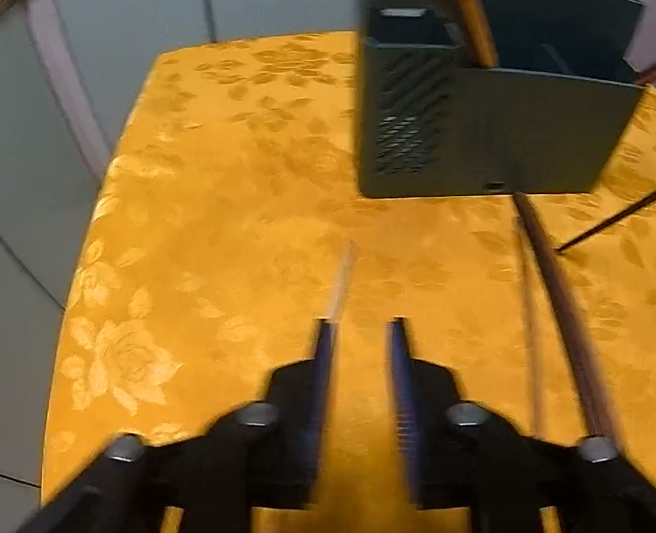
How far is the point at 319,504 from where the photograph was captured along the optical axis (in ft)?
0.655

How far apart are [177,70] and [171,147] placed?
0.479ft

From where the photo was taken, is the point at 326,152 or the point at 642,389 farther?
the point at 326,152

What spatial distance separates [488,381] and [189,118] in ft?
1.122

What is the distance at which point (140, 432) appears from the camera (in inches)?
8.66

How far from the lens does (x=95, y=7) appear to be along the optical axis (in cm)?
72.5

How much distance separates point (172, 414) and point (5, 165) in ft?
2.610

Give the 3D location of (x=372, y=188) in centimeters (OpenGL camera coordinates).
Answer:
(3.2, 5.7, -30.8)

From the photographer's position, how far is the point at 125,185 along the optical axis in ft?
1.086

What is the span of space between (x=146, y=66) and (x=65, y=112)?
287 millimetres

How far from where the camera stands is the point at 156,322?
26.1cm

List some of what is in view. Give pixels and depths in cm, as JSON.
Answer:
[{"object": "yellow-clothed table", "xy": [219, 199], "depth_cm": 31.8}, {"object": "blurred pale chopstick", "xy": [343, 279], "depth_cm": 27.7}, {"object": "dark green utensil holder", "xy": [496, 116], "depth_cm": 24.9}]

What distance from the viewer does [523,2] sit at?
21.7 cm

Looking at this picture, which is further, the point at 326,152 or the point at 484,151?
the point at 326,152

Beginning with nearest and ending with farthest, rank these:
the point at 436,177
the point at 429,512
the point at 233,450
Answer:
the point at 233,450 → the point at 429,512 → the point at 436,177

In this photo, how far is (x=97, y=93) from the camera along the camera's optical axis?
3.015 feet

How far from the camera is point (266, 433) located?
0.079m

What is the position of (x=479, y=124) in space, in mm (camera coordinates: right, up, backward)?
(98, 92, -256)
